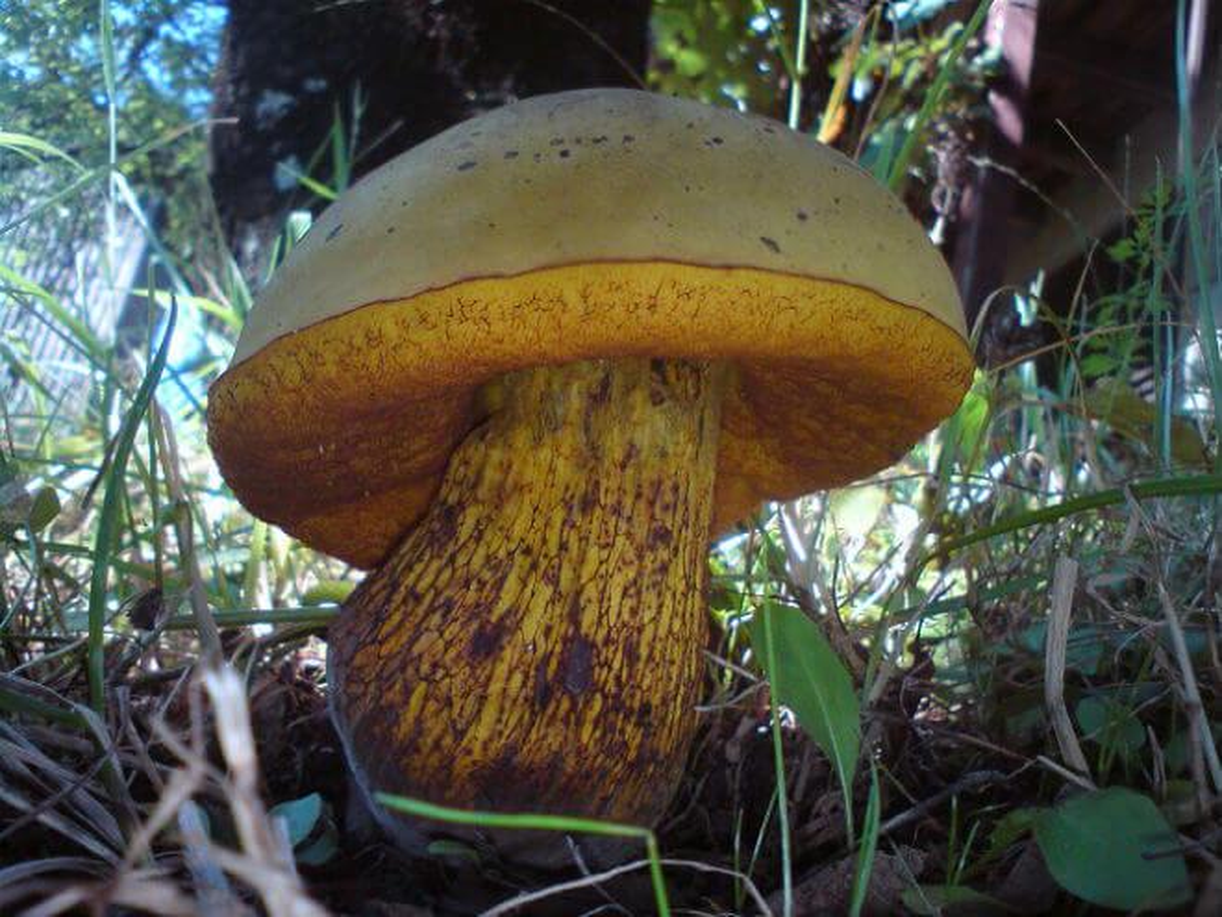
Let me know the length of the twig seen at column 1058, row 664. In cm, please.
3.4
What's farther from the viewpoint: the mushroom seen at column 571, row 423 or the broad green leaf seen at column 811, row 684?
mushroom
Report the depth value at the twig seen at column 1058, row 664. In cm, please.
21.1
